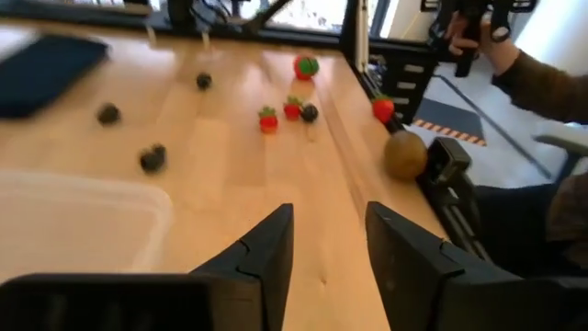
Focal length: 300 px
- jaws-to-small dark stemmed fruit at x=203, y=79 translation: Left: 16.3 cm, up: 2.7 cm, forward: 40.6 cm
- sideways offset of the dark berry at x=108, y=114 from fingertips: Left: 25.4 cm
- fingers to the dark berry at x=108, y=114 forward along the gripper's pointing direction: 28.5 cm
